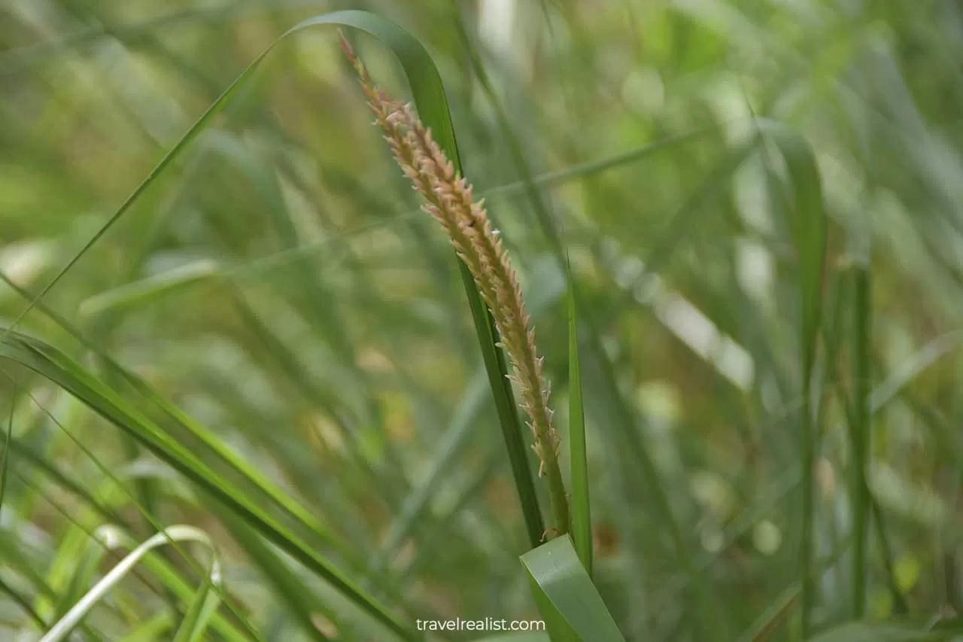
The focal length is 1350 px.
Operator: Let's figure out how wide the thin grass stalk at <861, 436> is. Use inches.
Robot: 0.2 in
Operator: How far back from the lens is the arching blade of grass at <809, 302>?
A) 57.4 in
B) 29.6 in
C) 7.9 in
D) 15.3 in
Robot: D
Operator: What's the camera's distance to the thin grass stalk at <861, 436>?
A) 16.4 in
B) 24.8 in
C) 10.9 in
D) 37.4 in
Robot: A
